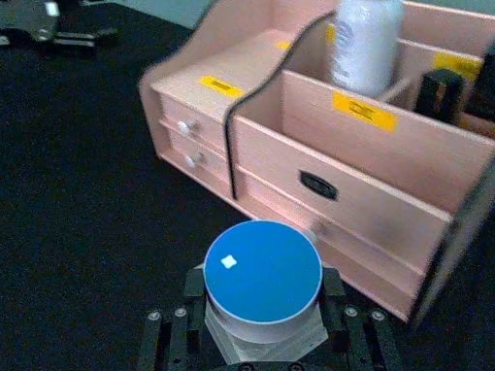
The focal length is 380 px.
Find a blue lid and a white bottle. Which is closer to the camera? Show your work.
Blue lid: at (263, 272), depth ≈ 14.8 cm
White bottle: at (369, 16), depth ≈ 24.6 cm
Depths: 14.8 < 24.6
Closer to the camera: blue lid
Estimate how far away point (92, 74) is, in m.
0.572
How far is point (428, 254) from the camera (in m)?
0.216
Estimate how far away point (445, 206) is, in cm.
25.9
